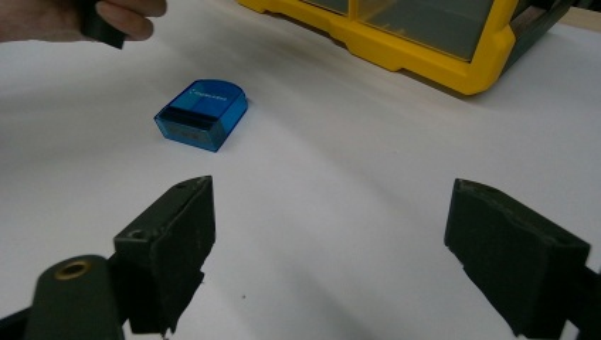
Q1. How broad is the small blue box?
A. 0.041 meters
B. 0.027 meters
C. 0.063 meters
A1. C

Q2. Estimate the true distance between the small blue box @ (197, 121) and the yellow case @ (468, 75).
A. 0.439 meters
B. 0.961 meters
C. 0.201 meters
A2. C

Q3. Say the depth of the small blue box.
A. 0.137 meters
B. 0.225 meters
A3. B

